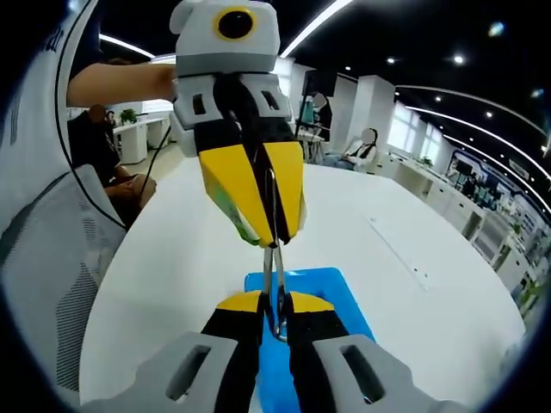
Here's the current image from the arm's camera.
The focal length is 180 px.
Checking: how far is the spot at pixel x=353, y=247 from the spot at pixel x=430, y=249 (centimeters)? Just the number. Answer: 29.2
Say whether the spot at pixel x=353, y=247 is located less than 90cm from the camera that shot this. Return a boolean. Answer: True
The spot at pixel x=297, y=225 further away than the spot at pixel x=425, y=276? Return a boolean. Answer: False
Which one is farther, camera-wise: the spot at pixel x=138, y=283 or the spot at pixel x=430, y=249? Answer: spot at pixel x=430, y=249
Is it more than 200cm from the camera to the spot at pixel x=384, y=104? Return a boolean. Answer: True
Estimate the true distance between the spot at pixel x=193, y=297 and the spot at pixel x=138, y=283. [centimeters] Just the number. Answer: 9.1
